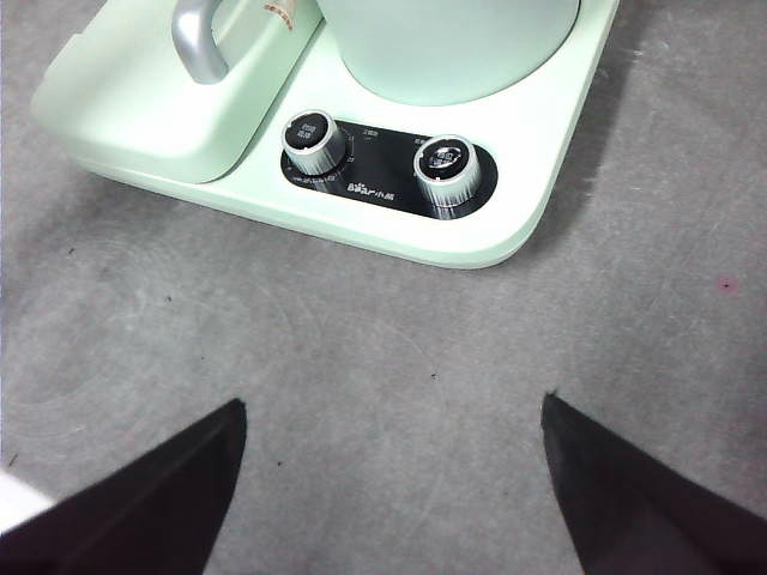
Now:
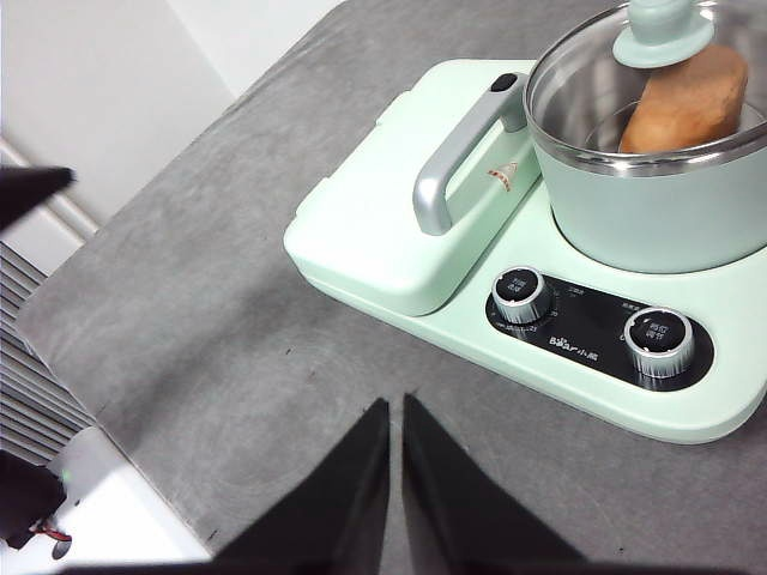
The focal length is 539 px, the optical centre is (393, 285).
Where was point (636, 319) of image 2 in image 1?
[425, 150]
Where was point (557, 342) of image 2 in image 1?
[355, 187]
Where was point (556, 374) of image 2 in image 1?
[357, 220]
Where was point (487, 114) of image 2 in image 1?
out of view
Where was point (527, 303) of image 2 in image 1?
[320, 149]
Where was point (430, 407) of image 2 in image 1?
[242, 282]
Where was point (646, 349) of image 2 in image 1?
[436, 178]
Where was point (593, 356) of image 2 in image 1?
[390, 196]
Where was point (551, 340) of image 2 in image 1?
[350, 187]
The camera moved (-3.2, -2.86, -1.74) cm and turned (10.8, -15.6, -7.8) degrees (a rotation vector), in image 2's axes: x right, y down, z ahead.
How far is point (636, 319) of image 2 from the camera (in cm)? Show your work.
Same point in image 1: (425, 150)
Lens distortion: small
Without the rotation = (425, 150) rotated by (-10.8, 15.6, 7.8) degrees = (587, 266)
Parallax in y = 266 - 319 = -53 px
Pixels from centre = 266 - 285 = -19 px
Depth = (focal length * move down - pixels from centre * move ahead) / parallax = (539 * (-2.86) - (-19) * (-1.74)) / (-53) = (-1541.54 - 33.06) / (-53) = -1574.6 / (-53) = 29.7 cm
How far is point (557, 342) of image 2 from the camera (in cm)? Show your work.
Same point in image 1: (355, 187)
Lens distortion: small
Without the rotation = (355, 187) rotated by (-10.8, 15.6, 7.8) degrees = (510, 295)
Parallax in x = 510 - 557 = -47 px
Pixels from centre = 510 - 393 = 117 px
Depth = (focal length * move right - pixels from centre * move ahead) / parallax = (539 * (-3.2) - 117 * (-1.74)) / (-47) = (-1724.8 - (-203.58)) / (-47) = -1521.22 / (-47) = 32.4 cm
